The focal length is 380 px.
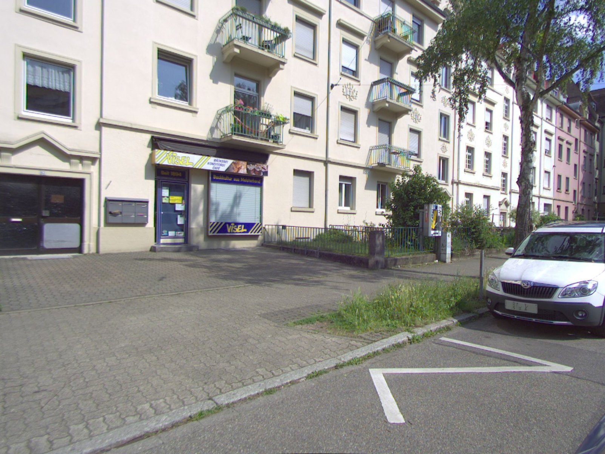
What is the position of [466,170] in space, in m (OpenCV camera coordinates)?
(11.50, -3.80, 25.69)

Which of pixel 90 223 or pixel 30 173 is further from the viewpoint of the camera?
pixel 90 223

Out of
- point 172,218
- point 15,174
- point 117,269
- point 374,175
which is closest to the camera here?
point 117,269

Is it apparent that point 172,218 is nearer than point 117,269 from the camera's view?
No

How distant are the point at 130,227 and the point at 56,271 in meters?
3.53

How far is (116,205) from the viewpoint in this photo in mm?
11738

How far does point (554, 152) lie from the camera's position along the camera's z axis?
37.2m

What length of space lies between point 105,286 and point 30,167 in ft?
18.2

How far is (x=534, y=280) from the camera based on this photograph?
510 centimetres

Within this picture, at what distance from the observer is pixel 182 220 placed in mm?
13437

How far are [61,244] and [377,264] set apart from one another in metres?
9.22

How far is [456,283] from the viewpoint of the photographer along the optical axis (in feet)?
26.5

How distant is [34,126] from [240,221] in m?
6.70

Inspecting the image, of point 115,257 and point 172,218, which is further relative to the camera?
point 172,218

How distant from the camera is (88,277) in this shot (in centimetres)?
825

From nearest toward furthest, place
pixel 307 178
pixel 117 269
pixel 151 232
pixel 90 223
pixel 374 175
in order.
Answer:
pixel 117 269
pixel 90 223
pixel 151 232
pixel 307 178
pixel 374 175

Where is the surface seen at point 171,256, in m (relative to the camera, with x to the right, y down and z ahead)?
(-3.96, 0.85, 11.59)

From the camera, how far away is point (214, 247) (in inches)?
548

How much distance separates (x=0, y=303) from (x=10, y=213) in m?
5.85

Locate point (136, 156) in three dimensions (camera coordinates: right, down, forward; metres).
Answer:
(-5.28, -2.17, 12.21)

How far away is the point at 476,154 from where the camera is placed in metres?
26.6

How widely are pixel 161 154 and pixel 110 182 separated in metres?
1.71

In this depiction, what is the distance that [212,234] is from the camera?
44.8ft
